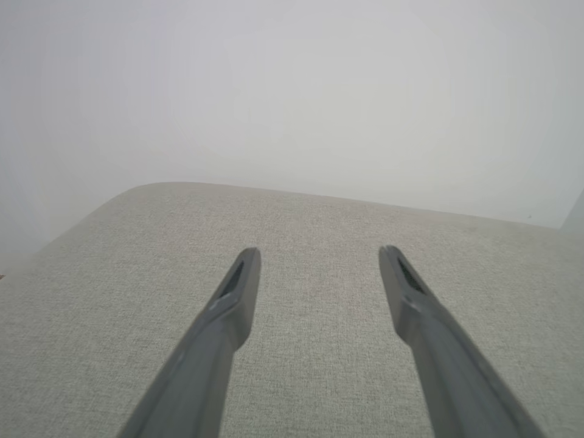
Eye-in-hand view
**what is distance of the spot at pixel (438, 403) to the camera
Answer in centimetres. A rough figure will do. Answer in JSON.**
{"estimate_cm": 6}

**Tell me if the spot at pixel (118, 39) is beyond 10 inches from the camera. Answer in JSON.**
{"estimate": true}

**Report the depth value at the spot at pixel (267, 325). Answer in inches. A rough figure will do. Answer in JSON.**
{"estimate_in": 11}

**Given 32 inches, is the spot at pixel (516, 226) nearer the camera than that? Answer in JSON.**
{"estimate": true}

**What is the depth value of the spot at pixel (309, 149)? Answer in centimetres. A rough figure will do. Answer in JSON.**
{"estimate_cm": 68}

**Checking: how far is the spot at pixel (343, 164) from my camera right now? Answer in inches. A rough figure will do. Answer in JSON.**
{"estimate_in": 28}

